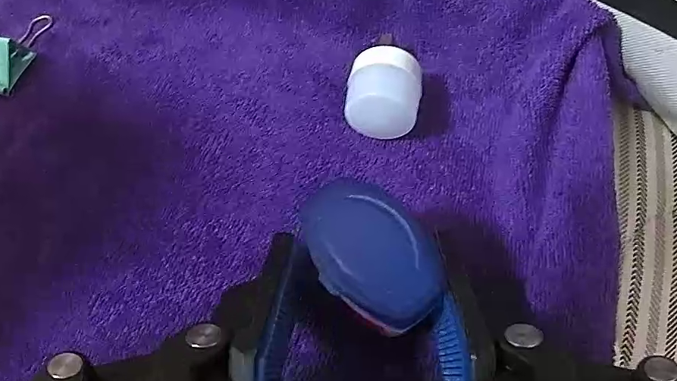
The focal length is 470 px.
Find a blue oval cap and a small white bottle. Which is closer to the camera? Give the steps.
Blue oval cap: pixel (374, 266), depth ≈ 9.2 cm
Small white bottle: pixel (383, 92), depth ≈ 13.8 cm
Depths: 9.2 < 13.8
Answer: blue oval cap
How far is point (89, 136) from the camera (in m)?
0.155
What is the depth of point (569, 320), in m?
0.090
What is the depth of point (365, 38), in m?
0.171
